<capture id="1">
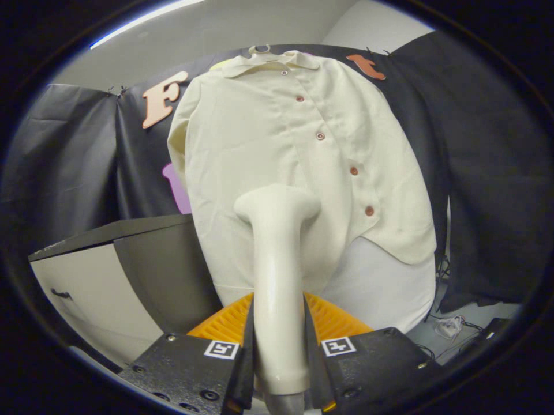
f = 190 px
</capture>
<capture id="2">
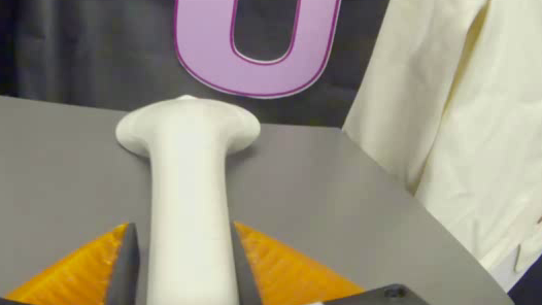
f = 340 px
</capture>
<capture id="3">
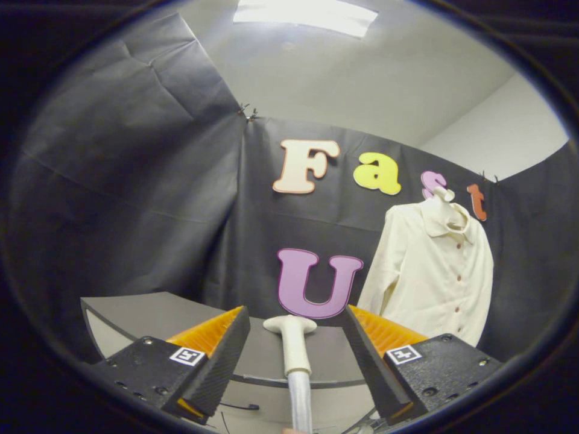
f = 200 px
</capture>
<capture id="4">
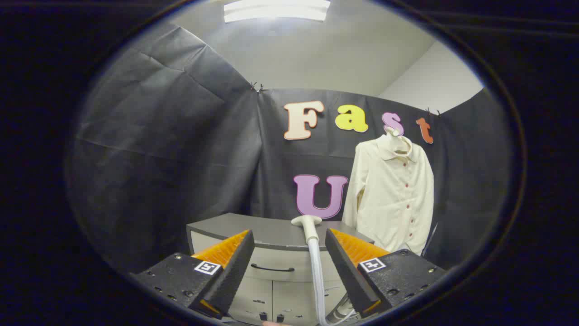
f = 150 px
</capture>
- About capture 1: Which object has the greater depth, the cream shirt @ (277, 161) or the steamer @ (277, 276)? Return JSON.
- {"answer": "cream shirt"}
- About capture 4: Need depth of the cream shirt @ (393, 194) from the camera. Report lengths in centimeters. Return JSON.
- {"answer_cm": 46.6}
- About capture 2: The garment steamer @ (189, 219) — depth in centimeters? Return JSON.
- {"answer_cm": 14.2}
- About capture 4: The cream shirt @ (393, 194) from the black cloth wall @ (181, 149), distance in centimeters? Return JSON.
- {"answer_cm": 83.9}
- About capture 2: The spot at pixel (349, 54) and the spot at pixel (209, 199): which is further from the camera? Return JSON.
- {"answer": "spot at pixel (349, 54)"}
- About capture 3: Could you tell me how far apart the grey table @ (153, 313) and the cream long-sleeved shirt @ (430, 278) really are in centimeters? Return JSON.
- {"answer_cm": 58.4}
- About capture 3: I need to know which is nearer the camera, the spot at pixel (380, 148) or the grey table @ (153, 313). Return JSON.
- {"answer": "grey table @ (153, 313)"}
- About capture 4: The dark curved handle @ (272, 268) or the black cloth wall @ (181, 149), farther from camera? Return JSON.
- {"answer": "black cloth wall"}
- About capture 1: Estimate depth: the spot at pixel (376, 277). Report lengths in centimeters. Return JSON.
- {"answer_cm": 25.5}
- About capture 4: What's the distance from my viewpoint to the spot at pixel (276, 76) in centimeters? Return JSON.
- {"answer_cm": 200.3}
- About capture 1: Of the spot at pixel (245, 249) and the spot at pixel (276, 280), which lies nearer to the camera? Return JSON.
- {"answer": "spot at pixel (276, 280)"}
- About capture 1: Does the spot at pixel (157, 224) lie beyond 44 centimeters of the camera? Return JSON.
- {"answer": false}
